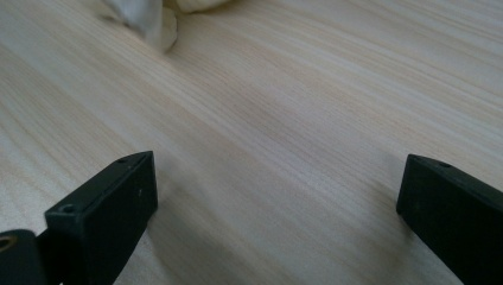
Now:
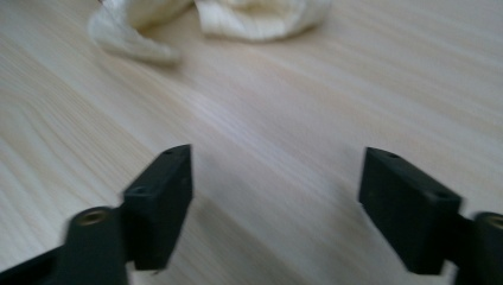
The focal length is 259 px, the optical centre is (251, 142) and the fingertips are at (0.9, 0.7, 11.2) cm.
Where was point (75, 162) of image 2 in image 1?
[37, 150]
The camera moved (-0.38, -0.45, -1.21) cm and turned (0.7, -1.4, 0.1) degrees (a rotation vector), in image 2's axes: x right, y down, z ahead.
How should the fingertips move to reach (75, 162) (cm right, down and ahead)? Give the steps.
Same point in image 1: (37, 150)
Lens distortion: small
Corrected for the turn = (37, 150) rotated by (-0.7, 1.4, -0.1) degrees = (47, 153)
Parallax in x = 47 - 75 = -28 px
Pixels from centre = 47 - 251 = -204 px
Depth = (focal length * move right - pixels from centre * move ahead) / parallax = (259 * (-0.38) - (-204) * (-1.21)) / (-28) = (-98.42 - 246.84) / (-28) = -345.26 / (-28) = 12.3 cm
Right of the camera = (x - centre x) * depth / focal length = (75 - 251) * 12.3 / 259 = -8.4 cm
Down from the camera = (y - centre y) * depth / focal length = (162 - 142) * 12.3 / 259 = 0.9 cm
Offset = (right, down, depth) - fingertips = (-8.4, 0.9, 12.3) - (0.9, 0.7, 11.2) = (-9.3, 0.2, 1.1) cm
Is that point where the fingertips would close? no
